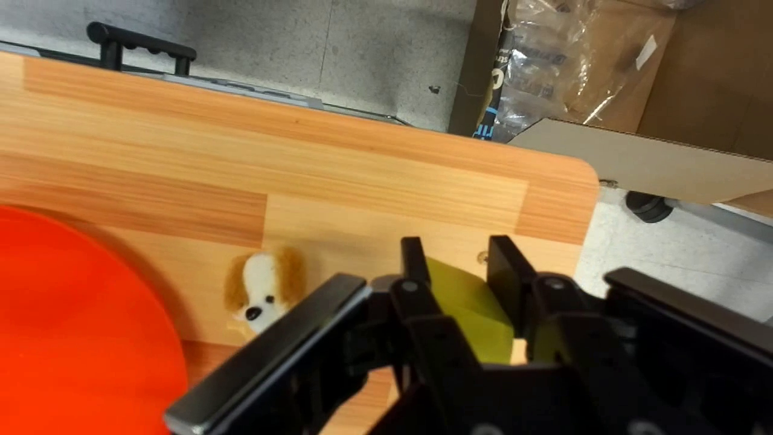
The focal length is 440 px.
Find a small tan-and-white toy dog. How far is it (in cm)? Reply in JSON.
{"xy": [267, 277], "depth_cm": 20.9}
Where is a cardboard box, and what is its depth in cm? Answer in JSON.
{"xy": [688, 171], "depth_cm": 52.6}
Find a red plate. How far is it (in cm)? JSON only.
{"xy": [92, 363], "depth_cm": 24.2}
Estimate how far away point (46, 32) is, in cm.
72.5
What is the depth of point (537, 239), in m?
0.24
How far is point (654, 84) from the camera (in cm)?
77.7
